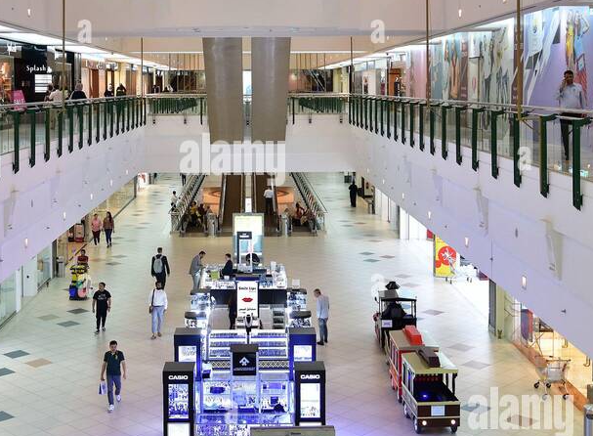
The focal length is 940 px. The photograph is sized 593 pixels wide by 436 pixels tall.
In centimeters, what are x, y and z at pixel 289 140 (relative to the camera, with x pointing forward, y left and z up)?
(3694, 29, 307)

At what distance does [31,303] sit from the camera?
2929cm

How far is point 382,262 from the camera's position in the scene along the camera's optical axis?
3662 cm

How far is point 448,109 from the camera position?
18122 mm

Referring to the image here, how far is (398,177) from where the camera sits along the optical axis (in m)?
25.2

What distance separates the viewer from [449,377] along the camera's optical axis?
62.5ft

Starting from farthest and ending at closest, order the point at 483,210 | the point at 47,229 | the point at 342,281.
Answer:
the point at 342,281 > the point at 47,229 > the point at 483,210

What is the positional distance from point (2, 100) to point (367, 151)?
1216cm

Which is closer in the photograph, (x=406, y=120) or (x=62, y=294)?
(x=406, y=120)

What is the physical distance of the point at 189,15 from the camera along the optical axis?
21.4m

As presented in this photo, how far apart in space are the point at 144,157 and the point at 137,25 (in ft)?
45.5

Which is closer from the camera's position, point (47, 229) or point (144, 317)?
point (47, 229)

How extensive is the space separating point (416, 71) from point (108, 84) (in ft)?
91.2

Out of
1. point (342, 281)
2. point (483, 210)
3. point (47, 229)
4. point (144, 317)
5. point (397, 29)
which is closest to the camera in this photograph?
point (483, 210)

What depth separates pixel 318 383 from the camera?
57.4 feet

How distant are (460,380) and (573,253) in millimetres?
10953

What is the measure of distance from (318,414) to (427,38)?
804 cm

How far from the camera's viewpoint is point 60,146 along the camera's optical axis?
1968cm

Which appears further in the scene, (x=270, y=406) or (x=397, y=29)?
(x=397, y=29)

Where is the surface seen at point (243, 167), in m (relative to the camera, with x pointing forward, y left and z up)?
(34.99, 1.99, 1.89)

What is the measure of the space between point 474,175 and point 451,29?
312 inches

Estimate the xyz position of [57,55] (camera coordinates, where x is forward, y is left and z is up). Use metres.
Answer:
(36.99, 9.63, 6.55)

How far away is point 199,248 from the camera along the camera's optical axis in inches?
1569
